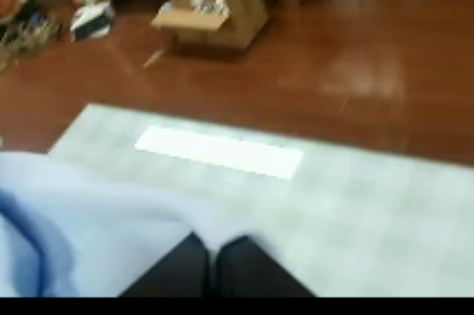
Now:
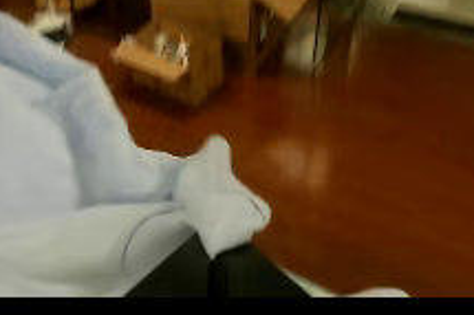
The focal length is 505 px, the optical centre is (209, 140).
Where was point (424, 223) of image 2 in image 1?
out of view
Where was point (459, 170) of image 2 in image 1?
out of view
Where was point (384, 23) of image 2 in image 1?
out of view
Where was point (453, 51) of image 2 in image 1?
out of view
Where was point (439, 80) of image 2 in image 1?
out of view
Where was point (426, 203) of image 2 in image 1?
out of view
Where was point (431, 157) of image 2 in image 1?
out of view
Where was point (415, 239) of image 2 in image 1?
out of view
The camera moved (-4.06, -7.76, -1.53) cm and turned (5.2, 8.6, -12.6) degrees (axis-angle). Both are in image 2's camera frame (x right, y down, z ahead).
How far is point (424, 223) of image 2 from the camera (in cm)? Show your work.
In image 1: out of view, so can't triangulate
Depth by eye ≈ 167.5 cm
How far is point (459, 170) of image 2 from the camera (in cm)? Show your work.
In image 1: out of view, so can't triangulate
Depth by eye ≈ 183.6 cm
